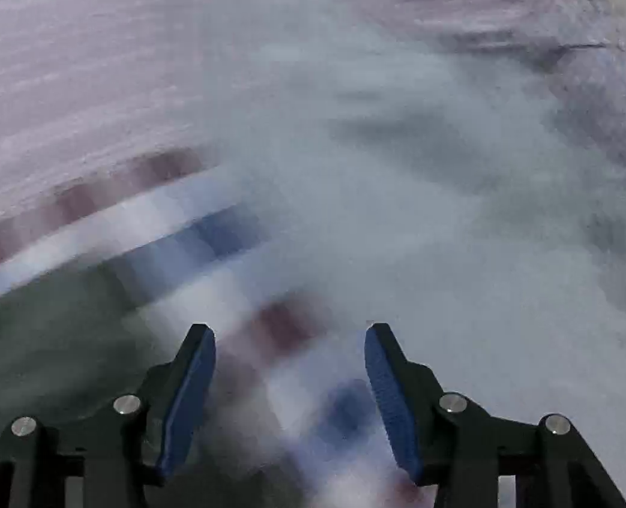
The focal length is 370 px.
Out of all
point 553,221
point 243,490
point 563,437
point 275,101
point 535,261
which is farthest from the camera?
point 553,221

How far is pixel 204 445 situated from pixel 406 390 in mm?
75

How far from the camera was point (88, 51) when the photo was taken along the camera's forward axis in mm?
173

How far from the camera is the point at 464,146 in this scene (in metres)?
0.254

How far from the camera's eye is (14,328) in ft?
0.323

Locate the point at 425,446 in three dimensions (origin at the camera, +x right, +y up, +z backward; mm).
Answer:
(24, -41, -68)

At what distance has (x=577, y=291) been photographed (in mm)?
269

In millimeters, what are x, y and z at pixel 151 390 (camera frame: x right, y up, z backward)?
(-39, -34, -80)

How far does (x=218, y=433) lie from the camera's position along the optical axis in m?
0.118

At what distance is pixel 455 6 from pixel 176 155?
0.427 metres

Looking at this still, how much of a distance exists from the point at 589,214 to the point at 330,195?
34.9 centimetres

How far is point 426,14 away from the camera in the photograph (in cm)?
39.3

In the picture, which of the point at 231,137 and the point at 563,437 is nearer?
the point at 563,437

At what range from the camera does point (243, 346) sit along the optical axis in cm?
13.9

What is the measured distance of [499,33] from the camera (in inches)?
14.45

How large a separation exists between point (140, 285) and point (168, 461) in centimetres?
8.2

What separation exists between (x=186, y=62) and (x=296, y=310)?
16.7cm

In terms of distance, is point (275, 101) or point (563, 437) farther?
point (275, 101)

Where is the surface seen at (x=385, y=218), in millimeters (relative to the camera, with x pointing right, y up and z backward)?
(40, 19, -201)

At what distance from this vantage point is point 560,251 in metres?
0.282

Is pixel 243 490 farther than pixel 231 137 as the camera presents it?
No

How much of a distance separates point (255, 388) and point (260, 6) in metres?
0.290

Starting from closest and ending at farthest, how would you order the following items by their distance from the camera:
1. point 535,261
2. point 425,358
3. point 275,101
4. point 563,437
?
point 563,437 → point 425,358 → point 275,101 → point 535,261
